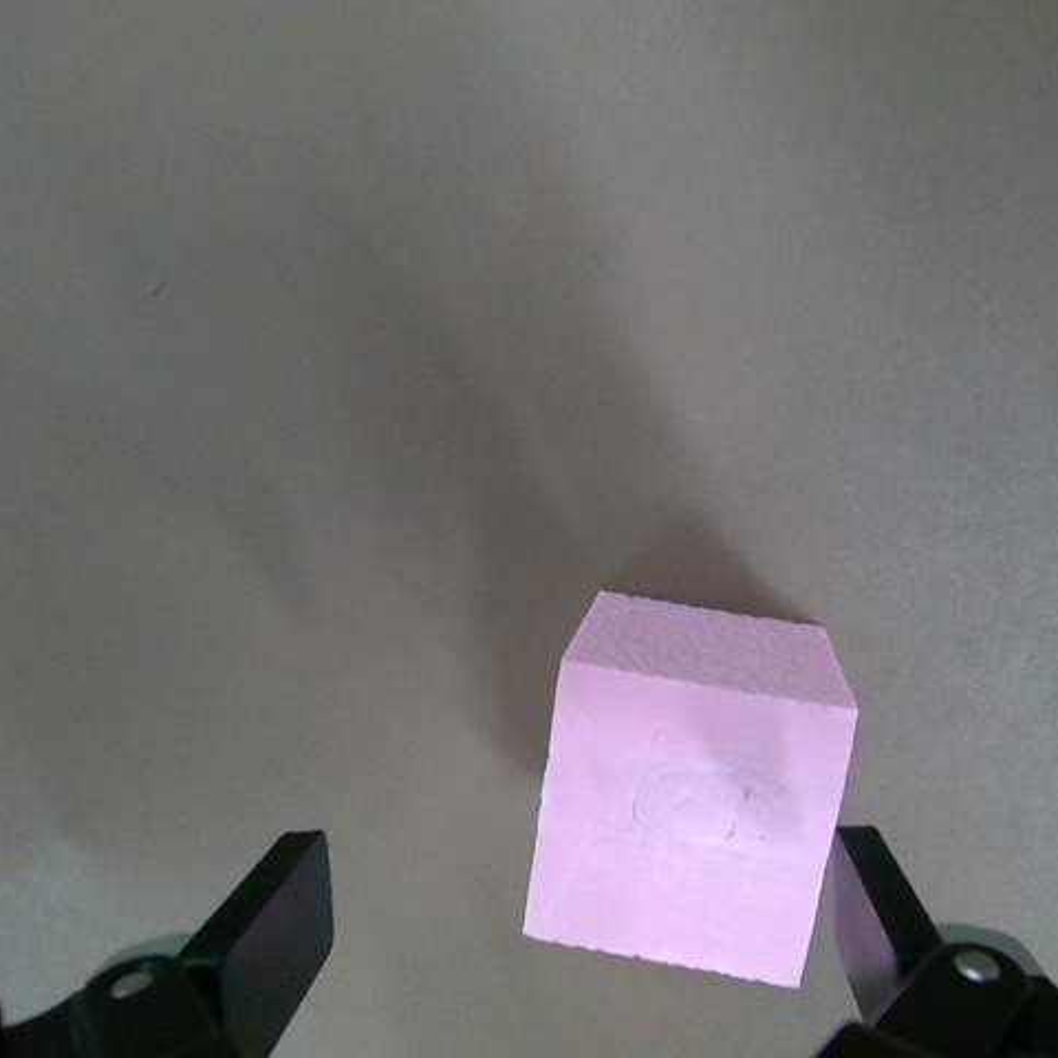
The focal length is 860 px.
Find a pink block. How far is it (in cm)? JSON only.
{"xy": [704, 721], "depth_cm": 16.7}
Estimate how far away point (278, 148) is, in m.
0.218
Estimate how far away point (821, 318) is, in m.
0.213
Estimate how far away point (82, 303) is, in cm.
22.8
